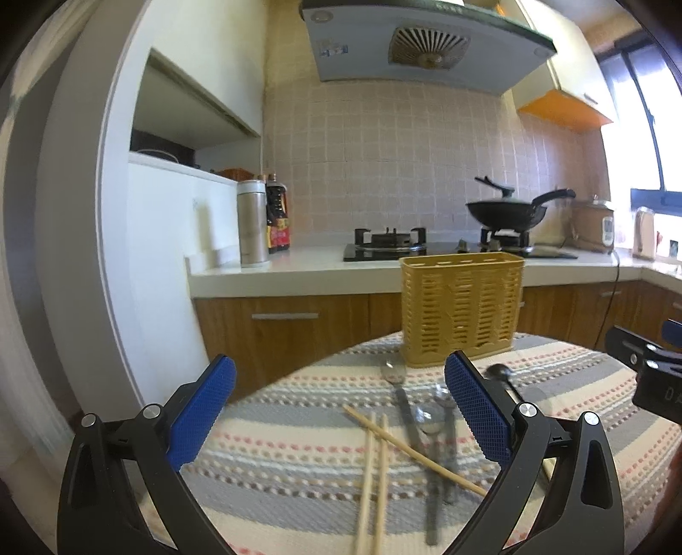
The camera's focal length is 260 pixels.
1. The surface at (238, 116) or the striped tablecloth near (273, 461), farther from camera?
the surface at (238, 116)
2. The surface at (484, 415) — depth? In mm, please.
70mm
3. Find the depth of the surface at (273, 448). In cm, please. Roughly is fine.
22cm
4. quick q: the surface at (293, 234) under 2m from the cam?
yes
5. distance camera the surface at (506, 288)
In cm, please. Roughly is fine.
31cm
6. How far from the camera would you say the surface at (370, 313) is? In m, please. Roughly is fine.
0.53m
